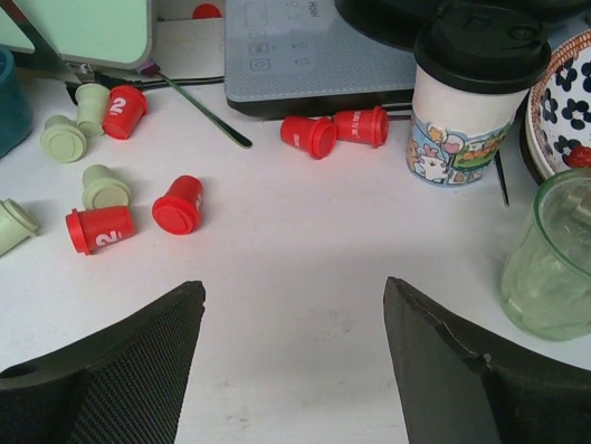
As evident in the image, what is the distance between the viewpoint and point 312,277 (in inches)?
12.66

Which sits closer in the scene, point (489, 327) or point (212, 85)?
point (489, 327)

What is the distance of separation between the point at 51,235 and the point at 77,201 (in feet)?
0.120

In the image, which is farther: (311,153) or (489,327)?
(311,153)

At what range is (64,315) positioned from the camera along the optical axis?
1.007ft

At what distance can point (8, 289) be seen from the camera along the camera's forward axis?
0.320 meters

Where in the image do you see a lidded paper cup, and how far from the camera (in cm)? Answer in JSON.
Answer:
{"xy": [474, 92], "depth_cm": 28.7}

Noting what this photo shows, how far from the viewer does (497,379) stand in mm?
65

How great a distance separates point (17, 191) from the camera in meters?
0.380

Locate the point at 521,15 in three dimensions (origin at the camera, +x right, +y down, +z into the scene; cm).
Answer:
(15.2, -13.9, 29.8)

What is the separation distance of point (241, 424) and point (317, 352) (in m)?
0.065

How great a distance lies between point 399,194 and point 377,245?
0.057 metres

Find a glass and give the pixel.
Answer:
[581, 249]

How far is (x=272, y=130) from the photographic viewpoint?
0.419 metres

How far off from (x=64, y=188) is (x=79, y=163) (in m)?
0.030

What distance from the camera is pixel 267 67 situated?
15.68 inches

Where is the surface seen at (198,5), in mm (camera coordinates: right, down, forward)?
(-127, -282, 579)

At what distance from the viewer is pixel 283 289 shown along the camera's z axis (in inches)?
12.48

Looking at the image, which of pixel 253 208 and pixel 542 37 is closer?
pixel 542 37
